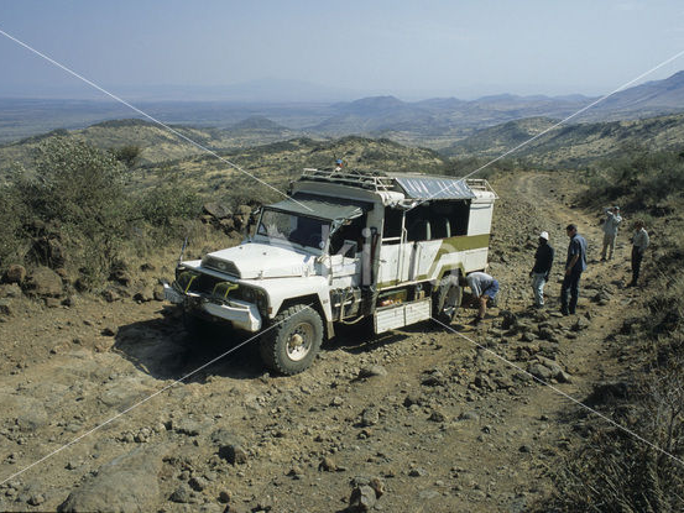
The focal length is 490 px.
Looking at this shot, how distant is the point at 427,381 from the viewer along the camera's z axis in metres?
6.58

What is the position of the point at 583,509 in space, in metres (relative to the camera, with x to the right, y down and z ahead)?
(1.69, 1.78, 3.40)

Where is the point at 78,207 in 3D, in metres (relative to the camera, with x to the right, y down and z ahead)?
(-5.40, -1.02, 10.35)

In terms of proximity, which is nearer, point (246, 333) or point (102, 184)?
point (246, 333)

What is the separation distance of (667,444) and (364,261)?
4724 mm

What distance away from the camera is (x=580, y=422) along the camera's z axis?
16.7ft

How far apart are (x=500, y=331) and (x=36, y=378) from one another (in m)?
6.88

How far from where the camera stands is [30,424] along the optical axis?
5157 mm

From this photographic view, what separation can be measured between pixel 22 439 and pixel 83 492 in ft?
5.30

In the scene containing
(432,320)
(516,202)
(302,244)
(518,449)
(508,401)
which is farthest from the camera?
(516,202)

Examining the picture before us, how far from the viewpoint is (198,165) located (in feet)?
183

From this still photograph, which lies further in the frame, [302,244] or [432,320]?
[432,320]

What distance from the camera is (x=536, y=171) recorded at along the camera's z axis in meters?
38.9

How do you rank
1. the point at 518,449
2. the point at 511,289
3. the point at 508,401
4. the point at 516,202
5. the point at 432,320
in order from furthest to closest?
the point at 516,202, the point at 511,289, the point at 432,320, the point at 508,401, the point at 518,449

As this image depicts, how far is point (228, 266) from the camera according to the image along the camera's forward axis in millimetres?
6702

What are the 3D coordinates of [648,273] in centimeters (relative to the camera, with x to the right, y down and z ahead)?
(723, 41, 1137)

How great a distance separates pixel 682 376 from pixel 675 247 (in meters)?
8.82

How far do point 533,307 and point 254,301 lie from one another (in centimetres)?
606

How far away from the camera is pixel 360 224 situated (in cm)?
766

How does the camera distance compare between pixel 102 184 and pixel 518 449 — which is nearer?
pixel 518 449

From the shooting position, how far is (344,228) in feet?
25.1

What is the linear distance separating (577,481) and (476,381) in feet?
9.25

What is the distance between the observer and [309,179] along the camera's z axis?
342 inches
